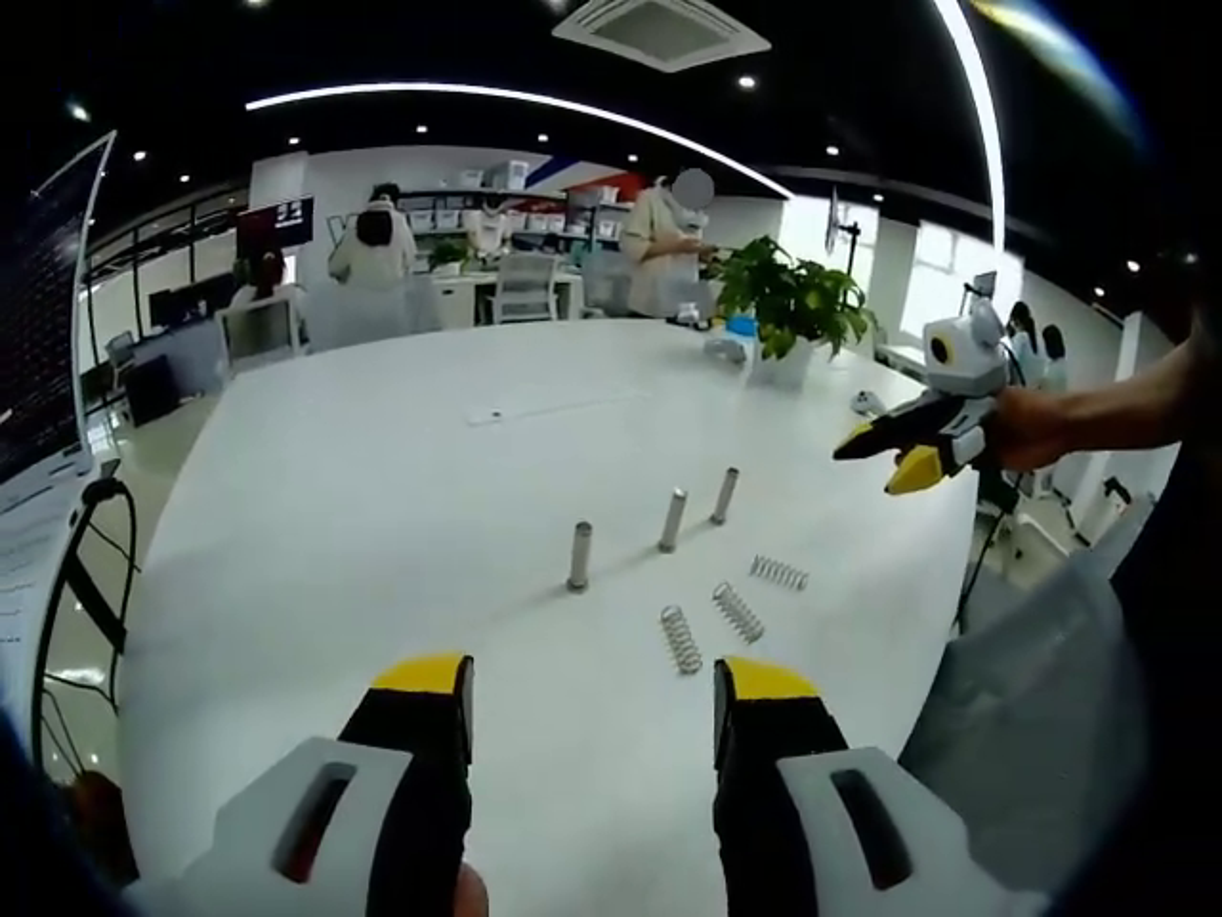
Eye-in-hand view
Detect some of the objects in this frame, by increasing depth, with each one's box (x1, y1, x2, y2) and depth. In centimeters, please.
1. metal spring: [661, 606, 703, 674]; 24.9 cm
2. metal spring: [712, 583, 766, 644]; 28.9 cm
3. metal cylindrical pin: [567, 522, 592, 592]; 29.1 cm
4. metal cylindrical pin: [659, 489, 687, 554]; 31.8 cm
5. metal spring: [750, 554, 810, 590]; 33.2 cm
6. green potted plant: [716, 237, 876, 388]; 72.3 cm
7. white office chair: [306, 277, 441, 353]; 89.5 cm
8. white office chair: [493, 254, 558, 325]; 281.8 cm
9. green potted plant: [428, 239, 470, 275]; 296.4 cm

